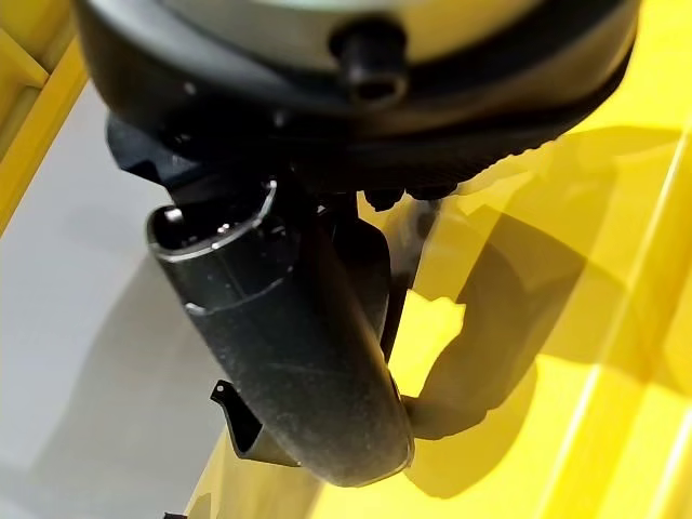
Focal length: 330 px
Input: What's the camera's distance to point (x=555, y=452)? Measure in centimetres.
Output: 8 centimetres
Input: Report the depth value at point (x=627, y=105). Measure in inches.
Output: 4 inches
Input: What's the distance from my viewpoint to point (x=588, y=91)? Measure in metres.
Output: 0.05 metres
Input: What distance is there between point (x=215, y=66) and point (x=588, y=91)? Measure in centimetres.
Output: 6 centimetres
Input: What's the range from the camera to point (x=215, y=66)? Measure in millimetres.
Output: 43 millimetres
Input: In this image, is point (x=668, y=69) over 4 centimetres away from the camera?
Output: yes
